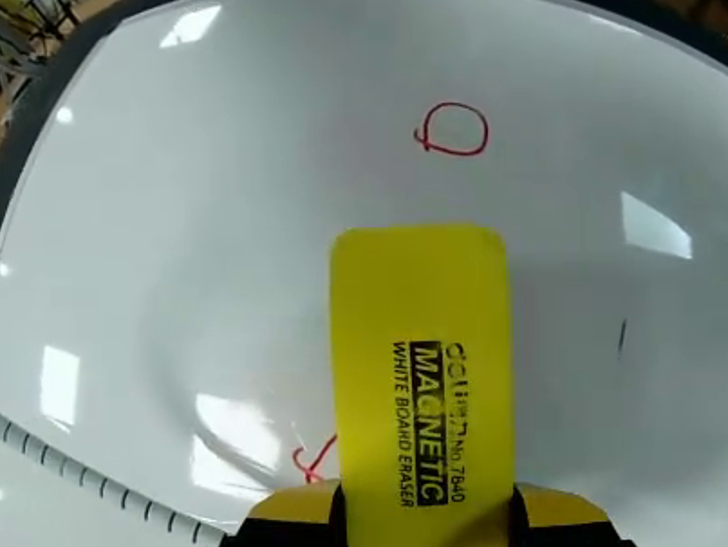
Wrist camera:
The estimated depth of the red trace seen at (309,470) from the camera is 14 cm.
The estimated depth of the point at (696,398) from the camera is 12 cm.
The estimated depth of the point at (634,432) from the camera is 12 cm.
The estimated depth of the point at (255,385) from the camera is 15 cm.
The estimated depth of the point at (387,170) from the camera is 17 cm.
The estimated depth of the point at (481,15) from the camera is 19 cm.
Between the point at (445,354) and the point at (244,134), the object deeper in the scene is the point at (244,134).
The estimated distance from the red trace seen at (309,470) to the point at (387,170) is 13 cm.
